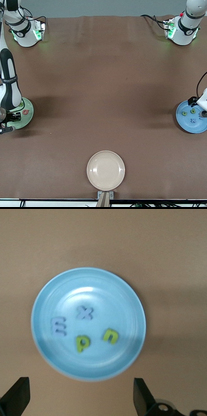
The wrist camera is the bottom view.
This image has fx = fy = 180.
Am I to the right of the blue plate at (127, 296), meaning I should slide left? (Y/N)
N.
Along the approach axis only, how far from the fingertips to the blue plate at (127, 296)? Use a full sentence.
Moving straight along its axis, the tool tip reaches the level of the blue plate at (127, 296) after 14 cm.
